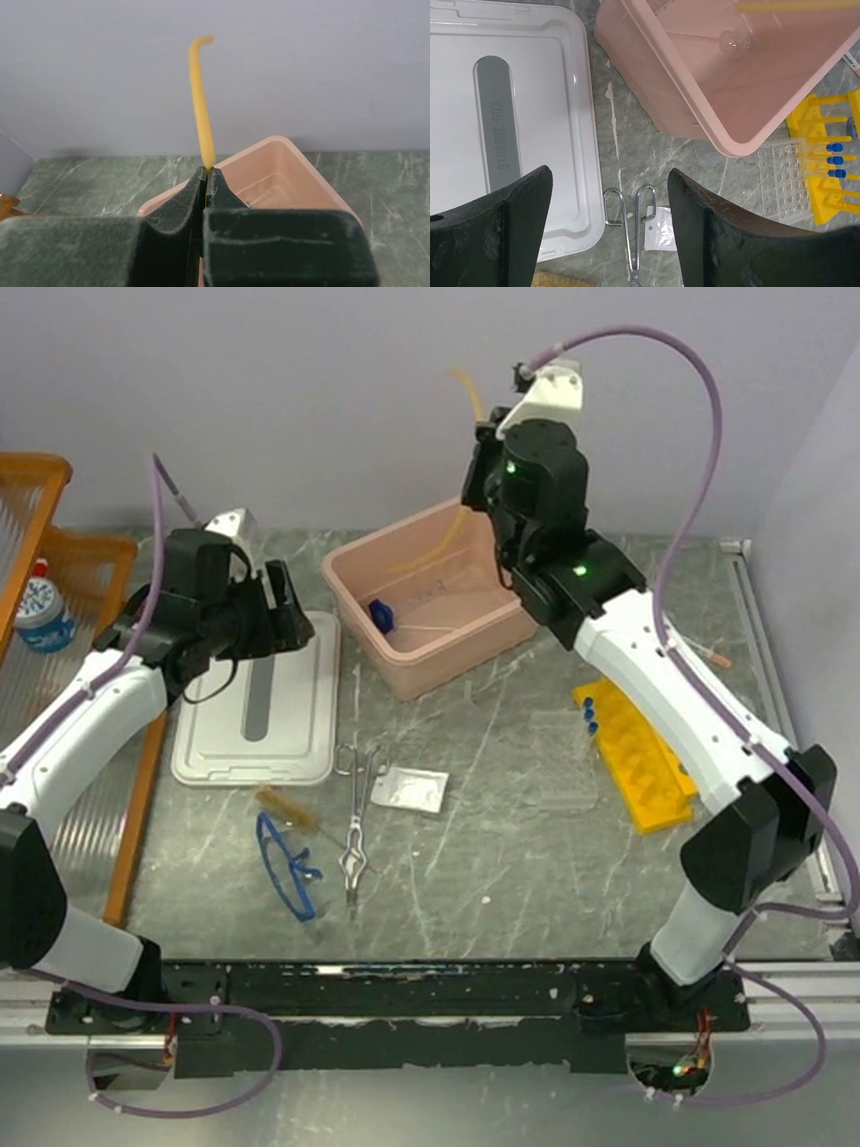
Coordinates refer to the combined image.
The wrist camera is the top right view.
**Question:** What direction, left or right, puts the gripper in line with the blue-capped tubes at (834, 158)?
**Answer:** Right, that's it.

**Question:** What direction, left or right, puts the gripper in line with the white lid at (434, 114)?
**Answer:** Left, that's it.

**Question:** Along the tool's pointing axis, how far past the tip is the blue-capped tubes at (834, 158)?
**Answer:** Around 14.5 cm forward.

